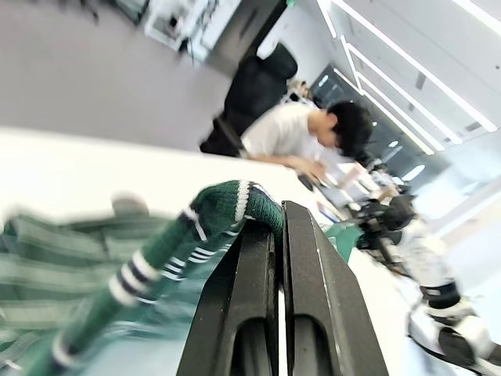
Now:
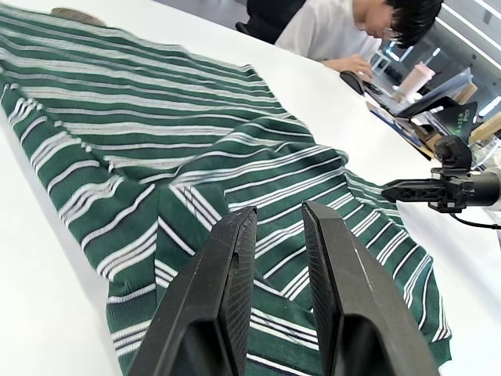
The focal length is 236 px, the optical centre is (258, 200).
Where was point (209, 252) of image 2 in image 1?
on the gripper
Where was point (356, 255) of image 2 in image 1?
on the gripper
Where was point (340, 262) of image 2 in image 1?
on the gripper
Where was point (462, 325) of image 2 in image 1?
out of view
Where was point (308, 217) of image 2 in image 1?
on the gripper
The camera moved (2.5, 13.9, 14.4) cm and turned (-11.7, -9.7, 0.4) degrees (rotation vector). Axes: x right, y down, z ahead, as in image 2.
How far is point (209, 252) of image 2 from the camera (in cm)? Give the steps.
Same point in image 1: it moves with the camera, so can't triangulate
Estimated depth ≈ 6.7 cm
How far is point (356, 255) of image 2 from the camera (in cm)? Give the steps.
Same point in image 1: it moves with the camera, so can't triangulate
Estimated depth ≈ 6.4 cm
